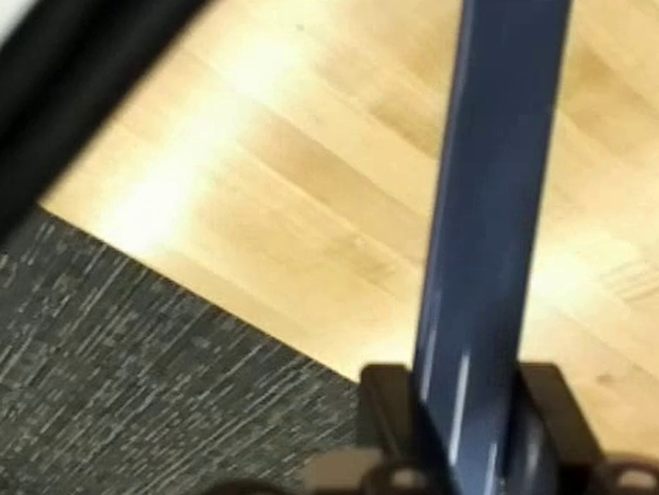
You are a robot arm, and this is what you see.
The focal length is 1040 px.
How far from the camera would you say the fork at <509, 104> is? No need to be exact.
Answer: 0.14 m, roughly.
How far from the camera would you say point <77, 419> is? No need to be exact.
Answer: It's about 3.00 m away.
Say which is more distant from the camera: point <476, 111> or point <179, 168>.
Answer: The farther one is point <179, 168>.
What's the camera's distance to point <206, 105>? No need to be exact.
Answer: Approximately 0.41 m.
the camera and point <534, 454> less than 0.3 m apart? Yes or no?
Answer: Yes
distance from camera to point <362, 485>? No need to be exact.
Answer: Maybe 0.13 m.
Give an estimate of the distance between point <476, 111> and point <179, 168>. No need to be exact.
Answer: Best guess: 0.31 m.
